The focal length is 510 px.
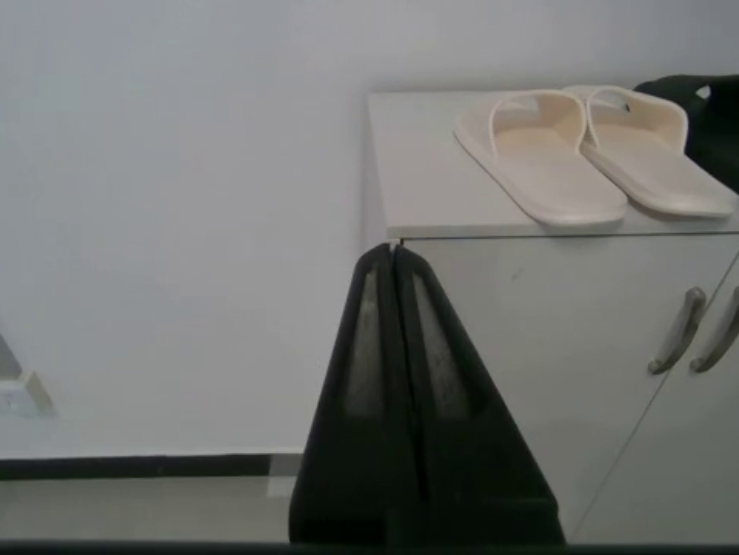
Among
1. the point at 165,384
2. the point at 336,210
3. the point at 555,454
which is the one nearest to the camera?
the point at 555,454

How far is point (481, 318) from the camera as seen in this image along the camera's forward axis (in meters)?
0.388

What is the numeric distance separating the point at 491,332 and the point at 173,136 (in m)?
0.418

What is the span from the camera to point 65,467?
2.944 ft

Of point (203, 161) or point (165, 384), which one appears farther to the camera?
point (165, 384)

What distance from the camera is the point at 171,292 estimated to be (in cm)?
69.2

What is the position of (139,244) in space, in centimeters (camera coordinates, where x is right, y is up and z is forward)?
(-30.3, 4.3, 64.3)

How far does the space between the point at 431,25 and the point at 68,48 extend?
38.2 centimetres

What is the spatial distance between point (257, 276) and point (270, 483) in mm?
478

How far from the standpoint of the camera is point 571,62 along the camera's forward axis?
1.885ft

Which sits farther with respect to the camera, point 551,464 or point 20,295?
point 20,295

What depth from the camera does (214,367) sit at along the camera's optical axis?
78.8 cm

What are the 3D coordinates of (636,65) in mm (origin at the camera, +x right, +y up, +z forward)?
(307, 244, 584)

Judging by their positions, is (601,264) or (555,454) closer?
(601,264)

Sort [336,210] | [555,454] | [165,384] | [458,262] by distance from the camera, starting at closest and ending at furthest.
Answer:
[458,262] → [555,454] → [336,210] → [165,384]

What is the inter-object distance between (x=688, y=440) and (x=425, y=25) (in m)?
0.514

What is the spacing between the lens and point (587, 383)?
17.85 inches

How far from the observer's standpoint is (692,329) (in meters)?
0.404

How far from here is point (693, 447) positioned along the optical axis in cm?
53.1

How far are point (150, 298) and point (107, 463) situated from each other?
1.368 feet

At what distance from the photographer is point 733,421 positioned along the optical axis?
0.511 metres

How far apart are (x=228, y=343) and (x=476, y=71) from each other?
1.671 feet

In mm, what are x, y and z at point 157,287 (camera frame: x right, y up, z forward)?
(-297, -14, 684)
